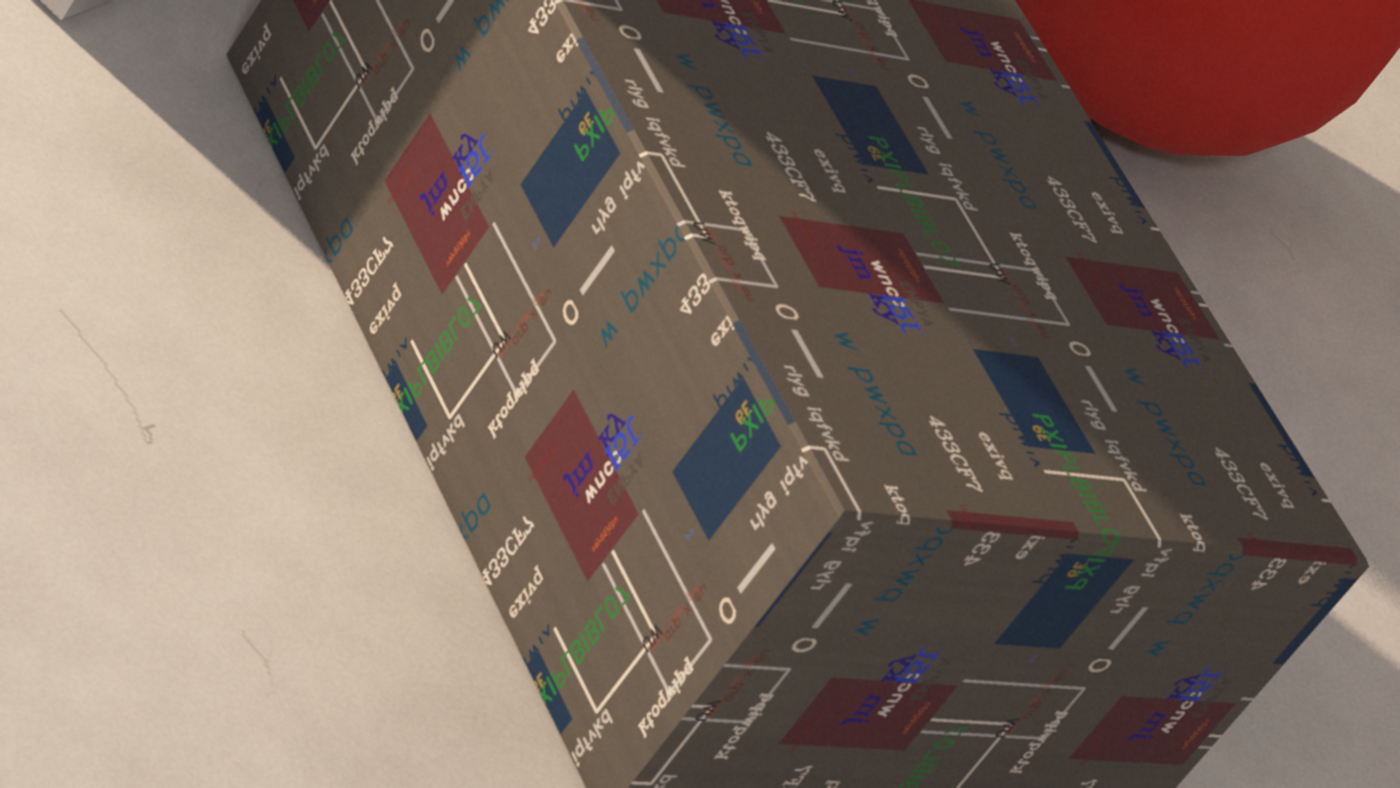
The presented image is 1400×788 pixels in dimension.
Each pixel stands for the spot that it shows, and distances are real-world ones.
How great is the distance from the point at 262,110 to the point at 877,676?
148 millimetres

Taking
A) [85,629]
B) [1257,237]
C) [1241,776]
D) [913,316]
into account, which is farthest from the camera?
[1257,237]

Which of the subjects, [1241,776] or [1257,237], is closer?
[1241,776]

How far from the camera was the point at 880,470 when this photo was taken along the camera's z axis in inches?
26.31

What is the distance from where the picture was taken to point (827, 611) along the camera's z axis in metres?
0.672

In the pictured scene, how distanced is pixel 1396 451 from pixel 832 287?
0.740 feet

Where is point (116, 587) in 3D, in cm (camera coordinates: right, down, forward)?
(-8.0, 2.6, 67.0)

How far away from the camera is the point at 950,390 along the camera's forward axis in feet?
2.274

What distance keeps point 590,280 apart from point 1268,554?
106mm

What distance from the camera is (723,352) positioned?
677mm

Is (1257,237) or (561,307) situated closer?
(561,307)

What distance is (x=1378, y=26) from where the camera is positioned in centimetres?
88.9

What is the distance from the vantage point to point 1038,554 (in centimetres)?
68.3

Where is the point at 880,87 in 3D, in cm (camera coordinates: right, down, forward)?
(2.7, -4.7, 74.6)

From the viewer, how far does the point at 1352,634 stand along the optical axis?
32.98 inches

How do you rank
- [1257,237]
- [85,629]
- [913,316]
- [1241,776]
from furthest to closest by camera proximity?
[1257,237], [1241,776], [913,316], [85,629]

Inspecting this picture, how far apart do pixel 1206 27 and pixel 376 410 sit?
211 mm

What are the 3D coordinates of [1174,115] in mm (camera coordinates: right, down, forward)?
(86, -51, 891)

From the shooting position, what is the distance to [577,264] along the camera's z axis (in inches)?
27.72

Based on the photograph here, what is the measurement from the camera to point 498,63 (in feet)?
2.371

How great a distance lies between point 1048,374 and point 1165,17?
180 mm

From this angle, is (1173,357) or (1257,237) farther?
(1257,237)

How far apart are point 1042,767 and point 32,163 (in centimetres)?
17.5
